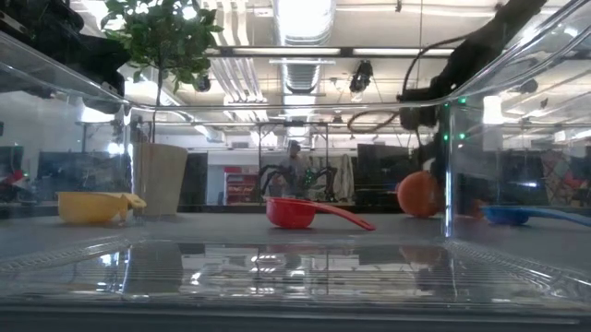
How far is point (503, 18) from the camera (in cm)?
46.8
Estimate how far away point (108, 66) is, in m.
0.356
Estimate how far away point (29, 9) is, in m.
0.355
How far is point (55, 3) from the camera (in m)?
0.365
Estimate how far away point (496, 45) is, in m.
0.461
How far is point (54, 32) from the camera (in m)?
0.332
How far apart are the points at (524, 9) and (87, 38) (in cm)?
59.8
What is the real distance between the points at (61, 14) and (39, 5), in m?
0.022
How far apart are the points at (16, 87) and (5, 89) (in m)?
0.020
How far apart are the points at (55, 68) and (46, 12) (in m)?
0.086
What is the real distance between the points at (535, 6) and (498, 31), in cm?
5.5
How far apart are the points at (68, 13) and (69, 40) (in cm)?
7.4
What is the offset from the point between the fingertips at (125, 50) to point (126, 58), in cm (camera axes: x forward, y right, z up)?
0.4, 0.0, -0.8
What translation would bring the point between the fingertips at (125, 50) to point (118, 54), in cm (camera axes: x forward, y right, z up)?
0.5, -1.1, -0.3
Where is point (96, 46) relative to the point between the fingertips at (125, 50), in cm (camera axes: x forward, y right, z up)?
-1.3, -2.5, -0.1
